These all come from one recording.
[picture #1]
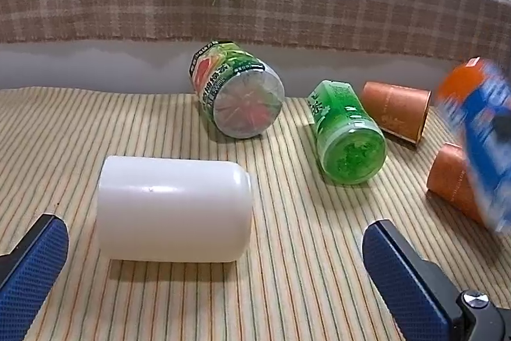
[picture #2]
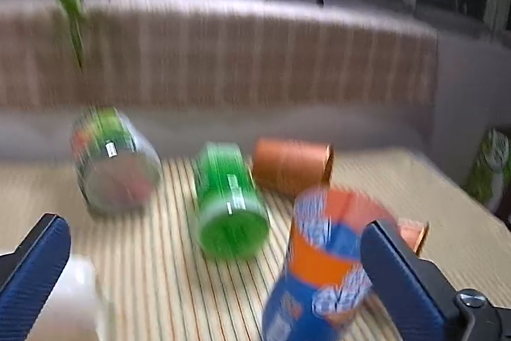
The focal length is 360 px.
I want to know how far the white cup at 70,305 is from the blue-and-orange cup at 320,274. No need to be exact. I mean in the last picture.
6 in
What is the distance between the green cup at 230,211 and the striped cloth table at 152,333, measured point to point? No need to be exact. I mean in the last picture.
5 in
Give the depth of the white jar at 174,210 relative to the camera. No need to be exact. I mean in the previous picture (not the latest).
8 in
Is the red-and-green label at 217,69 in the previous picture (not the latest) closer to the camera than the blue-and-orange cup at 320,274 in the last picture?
No
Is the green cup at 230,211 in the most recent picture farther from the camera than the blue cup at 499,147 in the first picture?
Yes
